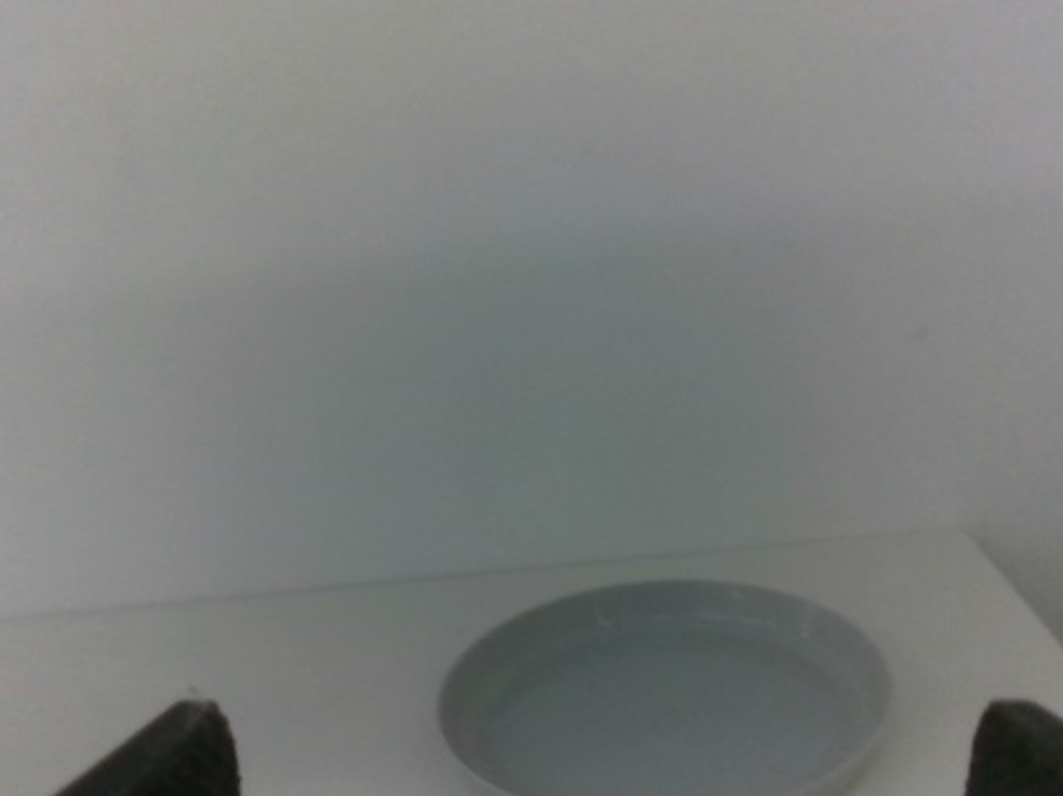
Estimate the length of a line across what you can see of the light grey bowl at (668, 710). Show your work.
Real span ≈ 18.1 cm
Edge pixels: (439, 716), (890, 716)
Span in the image = 890 - 439 = 451 px
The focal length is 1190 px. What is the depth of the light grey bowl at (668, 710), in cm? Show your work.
Distance = focal length × real span / span in the image = 1190 × 18.1 / 451 = 47.8 cm
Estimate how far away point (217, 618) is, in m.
0.649
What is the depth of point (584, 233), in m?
0.594
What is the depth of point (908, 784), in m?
0.447
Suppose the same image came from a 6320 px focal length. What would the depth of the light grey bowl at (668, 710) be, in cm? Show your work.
Distance = focal length × real span / span in the image = 6320 × 18.1 / 451 = 253.6 cm
